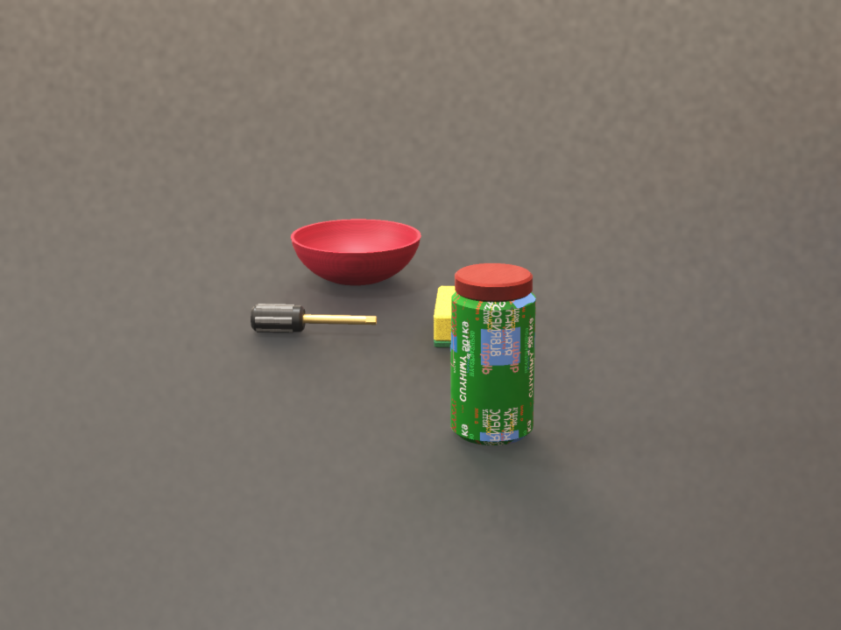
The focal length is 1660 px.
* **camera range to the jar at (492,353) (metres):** 1.30
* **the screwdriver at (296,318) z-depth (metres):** 1.59
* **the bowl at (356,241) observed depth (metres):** 1.84
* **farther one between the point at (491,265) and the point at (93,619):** point at (491,265)
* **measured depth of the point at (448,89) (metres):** 2.88
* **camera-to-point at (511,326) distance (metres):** 1.30
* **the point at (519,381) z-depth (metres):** 1.32
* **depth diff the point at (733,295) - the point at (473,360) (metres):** 0.41
